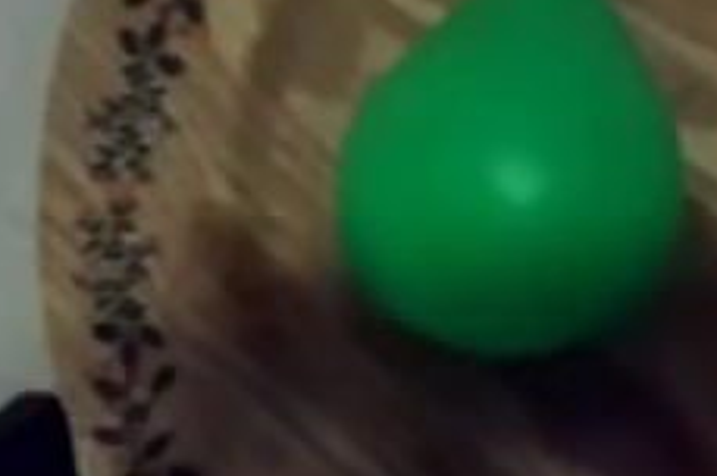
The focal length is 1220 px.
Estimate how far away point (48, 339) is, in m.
0.311
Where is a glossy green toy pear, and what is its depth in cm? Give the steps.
Pixel: (508, 167)
Edges: (440, 23), (575, 343)
Size in pixels = sqrt((575 - 440)**2 + (343 - 23)**2) = 347 px
Physical size ~ 7.3 cm
Depth = focal length * physical size / size in pixels = 1220 * 7.3 / 347 = 25.7 cm
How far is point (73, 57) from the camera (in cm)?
31.1
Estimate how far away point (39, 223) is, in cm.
31.2
